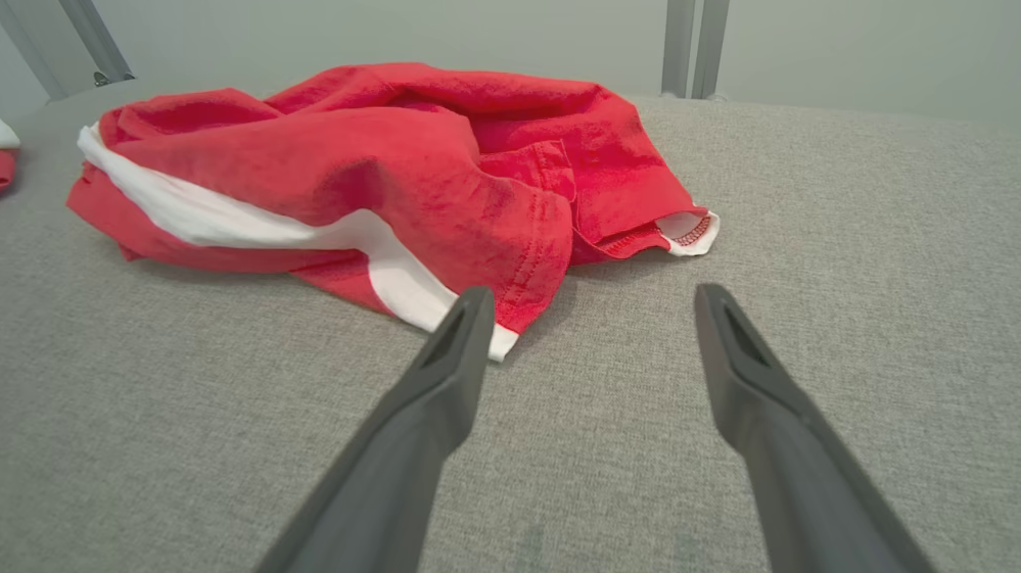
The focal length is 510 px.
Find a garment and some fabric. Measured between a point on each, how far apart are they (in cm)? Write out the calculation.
Garment: at (409, 183), depth ≈ 19.4 cm
Fabric: at (972, 270), depth ≈ 24.2 cm
Gap across the image ≈ 26.0 cm
Depth gap = 24.2 - 19.4 = 4.8 cm
Straight-line distance = √(gap across the image² + depth gap²) = √(26.0² + 4.8²) = 26.4 cm
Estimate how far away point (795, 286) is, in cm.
23.5
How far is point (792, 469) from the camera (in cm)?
6.9
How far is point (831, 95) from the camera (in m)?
0.689
